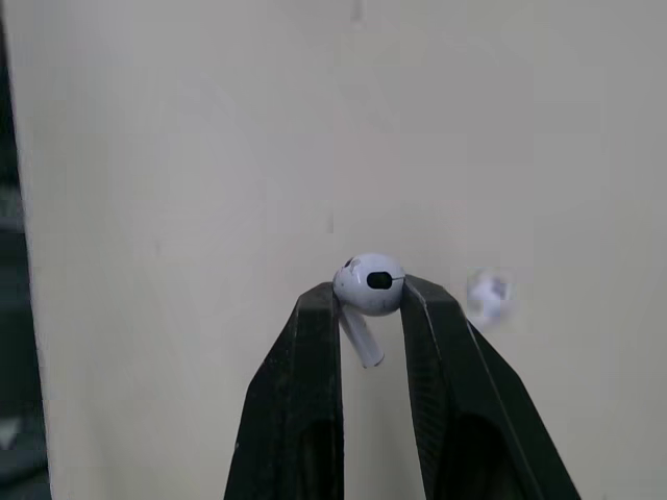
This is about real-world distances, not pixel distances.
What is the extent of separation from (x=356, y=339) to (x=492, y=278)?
10.2 cm

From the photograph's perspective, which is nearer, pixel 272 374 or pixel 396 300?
pixel 272 374

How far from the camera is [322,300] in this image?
0.082m

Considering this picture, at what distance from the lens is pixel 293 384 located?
0.065 meters

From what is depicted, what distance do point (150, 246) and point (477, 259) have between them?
144 mm

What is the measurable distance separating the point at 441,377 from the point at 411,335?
1.8 cm

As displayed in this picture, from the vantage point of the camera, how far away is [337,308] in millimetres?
85

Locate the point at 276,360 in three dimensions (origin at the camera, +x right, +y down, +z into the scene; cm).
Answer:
(-1.0, 1.9, 7.0)

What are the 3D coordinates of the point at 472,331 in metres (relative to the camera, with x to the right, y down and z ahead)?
(0.024, 0.014, 0.072)

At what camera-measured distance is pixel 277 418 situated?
0.061 metres

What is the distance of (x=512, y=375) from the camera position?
0.066m

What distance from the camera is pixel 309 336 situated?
72 mm

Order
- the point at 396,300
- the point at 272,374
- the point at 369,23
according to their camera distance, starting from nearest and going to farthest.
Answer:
the point at 272,374, the point at 396,300, the point at 369,23

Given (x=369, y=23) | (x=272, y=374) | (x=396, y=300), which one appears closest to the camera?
(x=272, y=374)

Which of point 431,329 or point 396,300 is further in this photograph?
point 396,300

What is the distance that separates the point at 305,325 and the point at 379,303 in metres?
0.024

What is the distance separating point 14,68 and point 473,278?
23.9 cm

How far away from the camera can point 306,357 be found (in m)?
0.068

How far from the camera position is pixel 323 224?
17.9cm

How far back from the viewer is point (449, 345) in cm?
6.9

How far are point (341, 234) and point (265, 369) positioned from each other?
0.113m

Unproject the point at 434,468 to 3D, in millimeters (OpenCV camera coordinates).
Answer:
(17, 37, 68)
